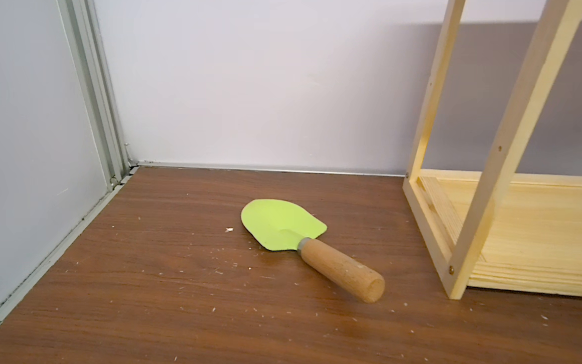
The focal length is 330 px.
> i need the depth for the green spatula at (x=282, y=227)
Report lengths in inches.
13.9 in or so.
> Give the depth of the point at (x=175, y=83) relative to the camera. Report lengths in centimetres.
Looks like 47.1 cm.
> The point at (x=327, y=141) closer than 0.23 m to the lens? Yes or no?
No.
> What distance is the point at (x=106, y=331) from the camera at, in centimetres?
Maybe 23.5 cm.
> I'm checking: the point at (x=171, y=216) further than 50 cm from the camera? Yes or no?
No.
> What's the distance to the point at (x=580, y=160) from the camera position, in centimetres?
Estimated at 50.9 cm.
